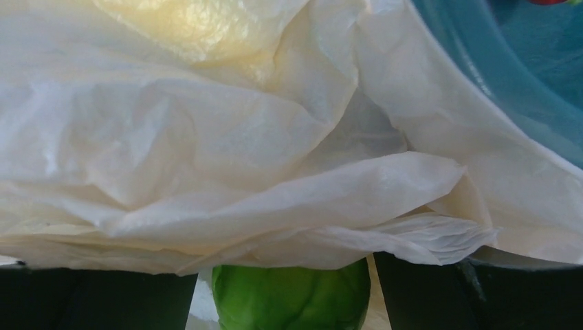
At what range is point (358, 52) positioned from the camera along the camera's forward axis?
126mm

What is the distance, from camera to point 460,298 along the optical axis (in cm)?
6.7

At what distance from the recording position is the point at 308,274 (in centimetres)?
9.8

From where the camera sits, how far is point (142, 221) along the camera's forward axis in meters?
0.076

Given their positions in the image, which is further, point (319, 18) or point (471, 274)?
point (319, 18)

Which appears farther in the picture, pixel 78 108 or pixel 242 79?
pixel 242 79

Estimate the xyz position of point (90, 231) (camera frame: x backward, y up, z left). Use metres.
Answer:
(-0.077, -0.017, 0.053)

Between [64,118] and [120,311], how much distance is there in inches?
2.50

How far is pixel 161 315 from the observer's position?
0.093 m

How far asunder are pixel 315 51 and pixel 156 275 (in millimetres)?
103

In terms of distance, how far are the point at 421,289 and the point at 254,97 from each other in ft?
0.267

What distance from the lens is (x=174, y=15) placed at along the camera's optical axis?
0.403ft

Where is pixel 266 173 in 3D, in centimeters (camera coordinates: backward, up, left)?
(-10.1, -0.2, 0.8)

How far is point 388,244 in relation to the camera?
0.084 m

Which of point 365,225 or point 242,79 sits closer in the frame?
point 365,225

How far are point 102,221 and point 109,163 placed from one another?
20mm

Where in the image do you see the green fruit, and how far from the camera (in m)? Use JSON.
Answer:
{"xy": [291, 302], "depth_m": 0.094}

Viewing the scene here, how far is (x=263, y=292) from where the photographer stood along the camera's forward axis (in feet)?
0.310
